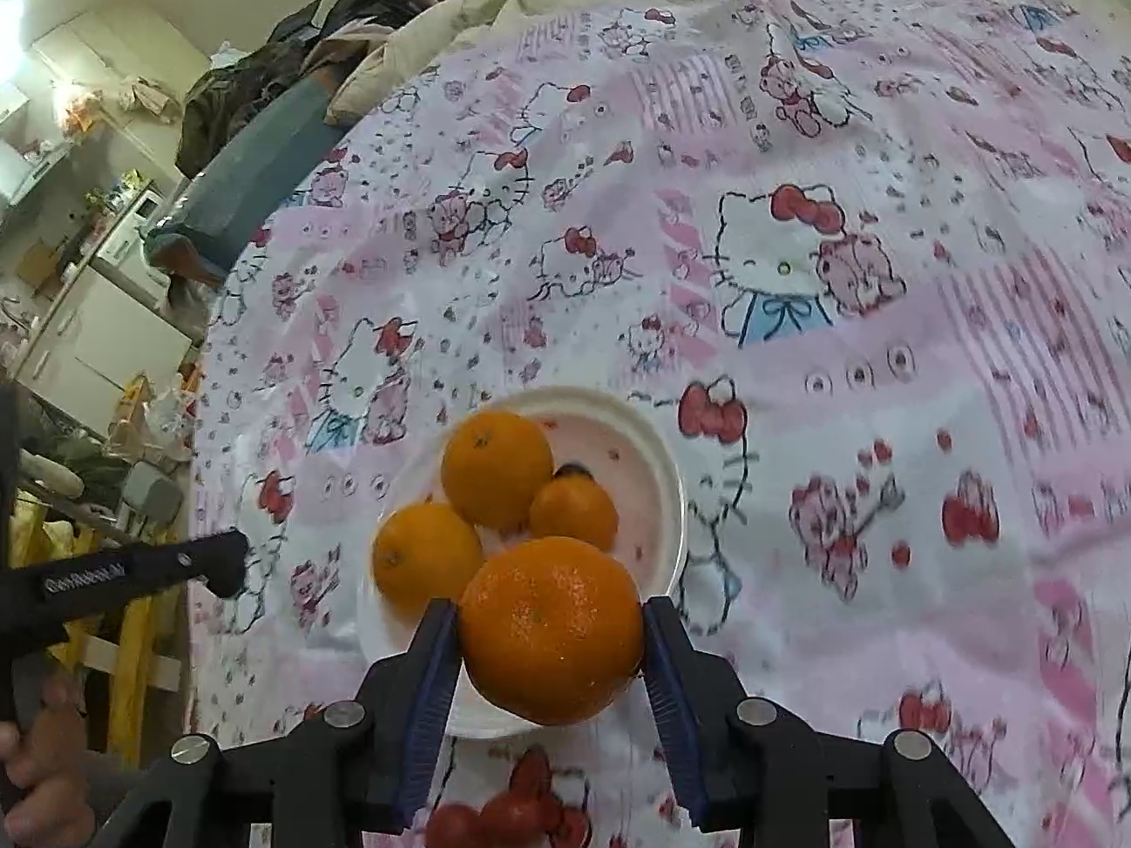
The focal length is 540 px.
<question>For the large orange at <550, 615> to reach the white bowl at <593, 430>, which depth direction relative to the camera is needed: farther or closer?</question>
<answer>farther</answer>
<question>Hey, can you tell me if the large orange at <550, 615> is narrower than 2.4 centimeters? (Y/N)</question>
<answer>N.</answer>
<question>Starting at the large orange at <550, 615> in the picture, would you move down or up to reach the white bowl at <593, 430>?</question>
<answer>up</answer>
